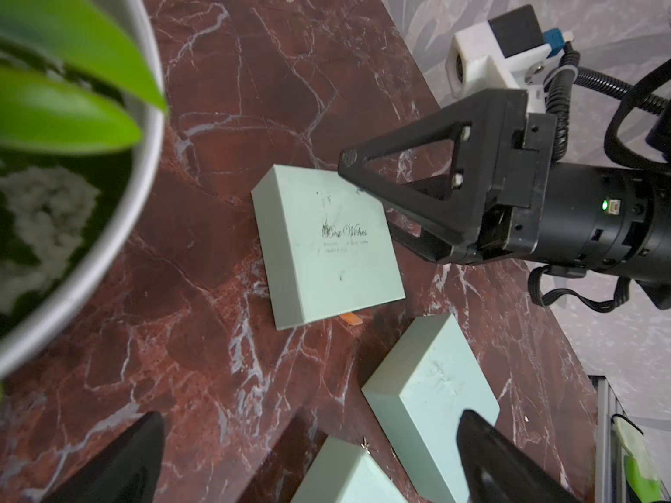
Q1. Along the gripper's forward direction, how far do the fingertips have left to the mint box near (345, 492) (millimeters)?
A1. 24

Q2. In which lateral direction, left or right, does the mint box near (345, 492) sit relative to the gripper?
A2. right

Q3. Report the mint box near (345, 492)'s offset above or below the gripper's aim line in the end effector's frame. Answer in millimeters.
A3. down 82

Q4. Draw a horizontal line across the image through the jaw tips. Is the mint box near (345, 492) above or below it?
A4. below

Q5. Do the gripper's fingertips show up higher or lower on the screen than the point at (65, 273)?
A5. lower

